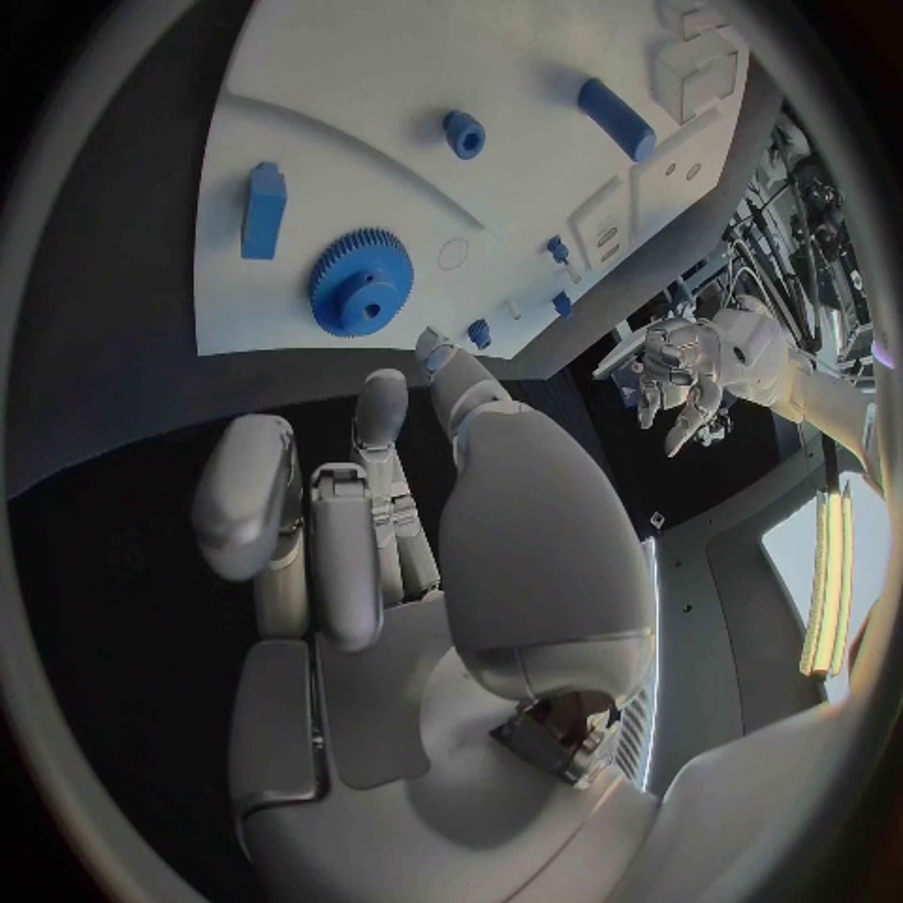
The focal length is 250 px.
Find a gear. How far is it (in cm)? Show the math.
Pixel: (365, 277)
Edge pixels: (319, 324), (400, 243)
Size in pixels = sqrt((400 - 319)^2 + (324 - 243)^2) = 115 px
Actual size ≈ 5.6 cm
Distance = focal length * actual size / size in pixels = 250 * 5.6 / 115 = 12.2 cm
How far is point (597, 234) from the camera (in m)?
0.175
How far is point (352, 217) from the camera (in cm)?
9.6
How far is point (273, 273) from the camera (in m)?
0.097
